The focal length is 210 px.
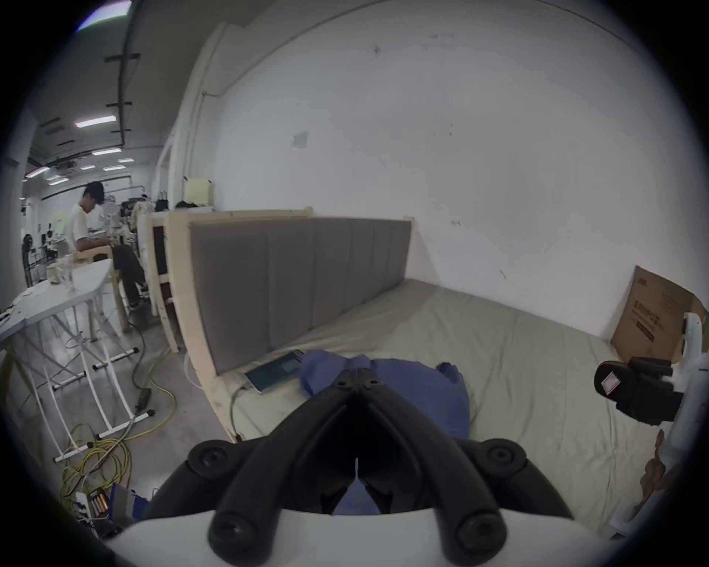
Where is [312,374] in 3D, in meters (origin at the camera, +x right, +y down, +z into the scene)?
(-0.093, 0.198, 0.431)

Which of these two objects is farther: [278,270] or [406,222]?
[406,222]

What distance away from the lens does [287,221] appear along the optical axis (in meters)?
0.470

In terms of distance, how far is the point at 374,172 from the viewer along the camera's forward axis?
1.272m

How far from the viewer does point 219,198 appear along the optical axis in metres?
2.737

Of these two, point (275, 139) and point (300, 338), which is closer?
point (300, 338)

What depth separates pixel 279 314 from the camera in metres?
0.520

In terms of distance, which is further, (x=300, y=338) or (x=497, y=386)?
(x=300, y=338)

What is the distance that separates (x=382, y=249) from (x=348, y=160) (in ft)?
2.907

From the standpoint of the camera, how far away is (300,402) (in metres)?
0.374

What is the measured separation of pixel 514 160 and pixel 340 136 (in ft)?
3.930

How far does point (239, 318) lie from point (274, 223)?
22.7 cm

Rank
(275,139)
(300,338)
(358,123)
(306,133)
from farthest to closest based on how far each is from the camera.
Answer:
(275,139) > (306,133) > (358,123) > (300,338)

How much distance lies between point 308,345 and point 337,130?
1554 mm

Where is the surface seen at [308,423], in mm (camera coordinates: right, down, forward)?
(-16, 50, 63)

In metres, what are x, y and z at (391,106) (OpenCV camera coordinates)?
(0.244, -1.201, 1.065)

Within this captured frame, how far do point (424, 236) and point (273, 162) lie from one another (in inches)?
66.82

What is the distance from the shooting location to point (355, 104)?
1.189m

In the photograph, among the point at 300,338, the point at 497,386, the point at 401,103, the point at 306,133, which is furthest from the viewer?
the point at 306,133

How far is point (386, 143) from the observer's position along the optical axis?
117.1 cm

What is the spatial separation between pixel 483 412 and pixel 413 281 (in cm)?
92.8

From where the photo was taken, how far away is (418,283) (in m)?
1.206

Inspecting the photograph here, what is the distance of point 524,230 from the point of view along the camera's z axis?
2.794ft
